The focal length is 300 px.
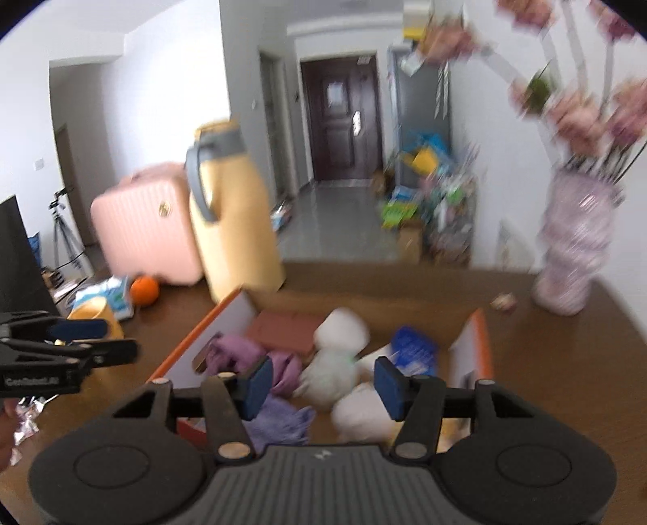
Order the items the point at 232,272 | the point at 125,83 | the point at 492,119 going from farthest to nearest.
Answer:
the point at 125,83, the point at 492,119, the point at 232,272

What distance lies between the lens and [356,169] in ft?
14.676

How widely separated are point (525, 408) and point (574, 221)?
43.3 cm

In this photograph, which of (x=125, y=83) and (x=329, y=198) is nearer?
(x=125, y=83)

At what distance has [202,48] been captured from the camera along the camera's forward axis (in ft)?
6.397

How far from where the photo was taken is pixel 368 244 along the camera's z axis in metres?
2.614

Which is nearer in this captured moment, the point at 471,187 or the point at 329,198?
the point at 471,187

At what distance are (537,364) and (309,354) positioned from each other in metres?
0.310

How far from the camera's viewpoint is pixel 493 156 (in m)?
1.347

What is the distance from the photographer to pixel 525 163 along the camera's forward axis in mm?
961

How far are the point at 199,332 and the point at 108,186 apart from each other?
12.993ft

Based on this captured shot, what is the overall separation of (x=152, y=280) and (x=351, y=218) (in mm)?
2859

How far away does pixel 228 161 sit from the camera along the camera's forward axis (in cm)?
41.4

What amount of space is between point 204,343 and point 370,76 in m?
4.719

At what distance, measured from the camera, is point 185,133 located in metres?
2.457

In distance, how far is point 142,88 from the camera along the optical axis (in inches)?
87.66

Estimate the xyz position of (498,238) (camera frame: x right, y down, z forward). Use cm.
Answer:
(88.8, -26.1, 134.0)

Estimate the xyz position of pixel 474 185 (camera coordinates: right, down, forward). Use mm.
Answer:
(984, -690, 1720)

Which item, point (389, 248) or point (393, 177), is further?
point (393, 177)

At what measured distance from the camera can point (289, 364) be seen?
0.318 meters

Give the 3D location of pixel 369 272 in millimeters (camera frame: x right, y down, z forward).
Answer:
(86, -34, 573)

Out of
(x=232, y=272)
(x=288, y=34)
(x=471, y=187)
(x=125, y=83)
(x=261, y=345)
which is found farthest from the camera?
(x=288, y=34)

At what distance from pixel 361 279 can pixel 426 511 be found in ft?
1.713
